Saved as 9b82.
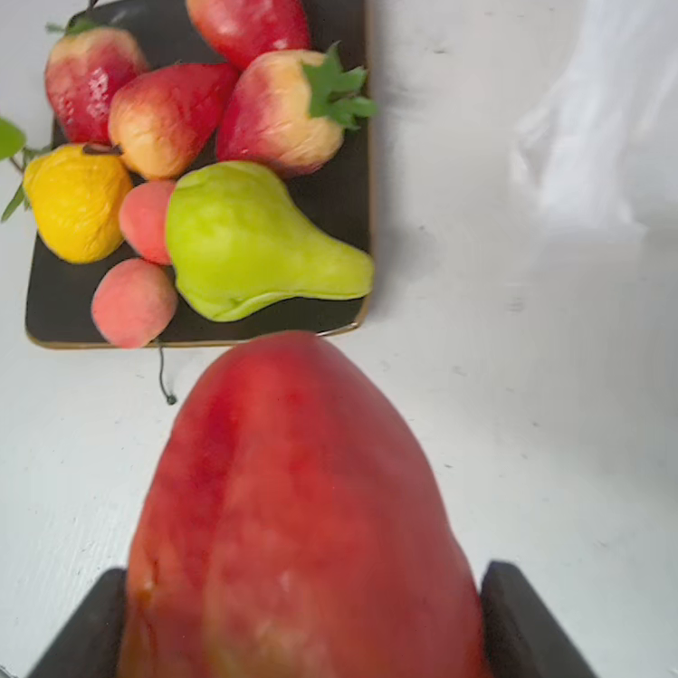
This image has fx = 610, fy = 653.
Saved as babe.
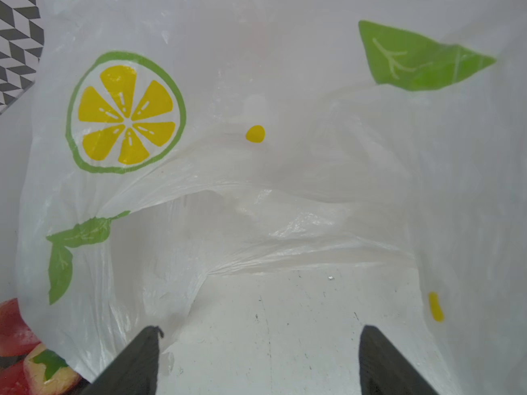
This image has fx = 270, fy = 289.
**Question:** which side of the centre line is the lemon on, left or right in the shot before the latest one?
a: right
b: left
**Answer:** b

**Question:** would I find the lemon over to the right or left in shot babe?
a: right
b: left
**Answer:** b

